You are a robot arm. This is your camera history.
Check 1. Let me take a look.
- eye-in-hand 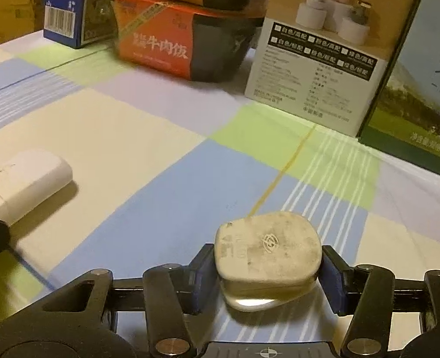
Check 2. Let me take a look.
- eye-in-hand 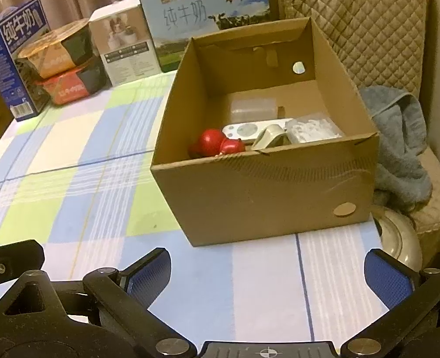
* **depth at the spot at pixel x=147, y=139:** 0.565 metres
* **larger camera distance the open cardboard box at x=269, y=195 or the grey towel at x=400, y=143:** the grey towel
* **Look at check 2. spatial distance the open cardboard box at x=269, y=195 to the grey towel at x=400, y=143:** 0.585 metres
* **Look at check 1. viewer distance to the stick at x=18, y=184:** 0.160 metres
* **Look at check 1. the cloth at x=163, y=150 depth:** 0.251 metres
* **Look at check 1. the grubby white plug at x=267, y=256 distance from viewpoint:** 0.126 metres
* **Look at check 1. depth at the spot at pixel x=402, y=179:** 0.279 metres
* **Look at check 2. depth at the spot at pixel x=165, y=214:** 0.435 metres
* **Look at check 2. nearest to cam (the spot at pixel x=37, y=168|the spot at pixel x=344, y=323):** the spot at pixel x=344, y=323
